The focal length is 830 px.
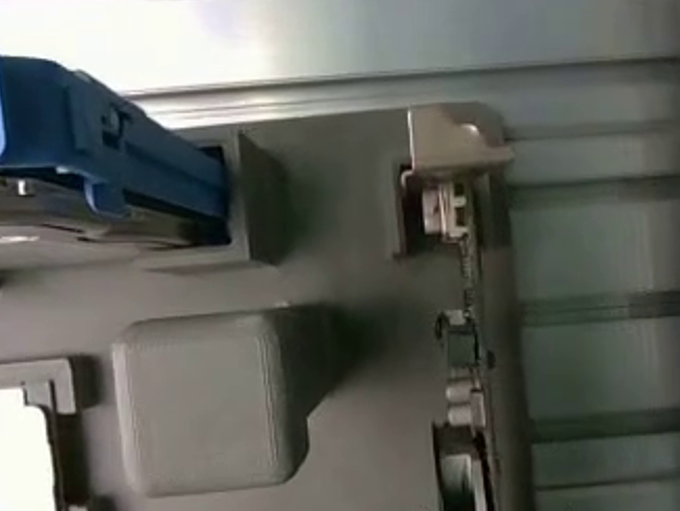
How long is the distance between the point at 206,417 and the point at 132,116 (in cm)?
6.3

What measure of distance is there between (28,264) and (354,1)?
132 mm

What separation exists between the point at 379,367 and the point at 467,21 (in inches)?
4.62

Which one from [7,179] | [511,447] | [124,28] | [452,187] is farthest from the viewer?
[124,28]

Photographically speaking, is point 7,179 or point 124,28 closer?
point 7,179

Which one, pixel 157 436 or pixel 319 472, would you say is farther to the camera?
pixel 319 472

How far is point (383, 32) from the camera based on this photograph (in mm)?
278

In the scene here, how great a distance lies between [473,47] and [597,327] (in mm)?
101

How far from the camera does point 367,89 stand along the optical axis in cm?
27.8

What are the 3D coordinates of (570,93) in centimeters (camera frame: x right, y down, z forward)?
(7.6, -5.4, 26.8)

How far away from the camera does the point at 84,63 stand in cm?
29.1

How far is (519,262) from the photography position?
10.63 inches

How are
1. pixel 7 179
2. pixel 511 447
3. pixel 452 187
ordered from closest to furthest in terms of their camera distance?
pixel 7 179, pixel 452 187, pixel 511 447

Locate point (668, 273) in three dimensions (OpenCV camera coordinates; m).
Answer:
(0.109, 0.006, 0.262)

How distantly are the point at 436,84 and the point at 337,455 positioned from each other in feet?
0.415

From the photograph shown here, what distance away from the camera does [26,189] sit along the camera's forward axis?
137 millimetres

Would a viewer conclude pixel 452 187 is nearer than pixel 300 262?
Yes

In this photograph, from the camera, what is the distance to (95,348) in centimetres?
27.8

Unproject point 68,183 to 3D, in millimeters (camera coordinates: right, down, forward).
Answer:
(-45, -12, 144)

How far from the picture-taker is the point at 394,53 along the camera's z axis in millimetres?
277

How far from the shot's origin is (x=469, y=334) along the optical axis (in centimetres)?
19.5

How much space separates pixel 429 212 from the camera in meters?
0.211

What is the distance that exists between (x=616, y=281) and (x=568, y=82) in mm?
68
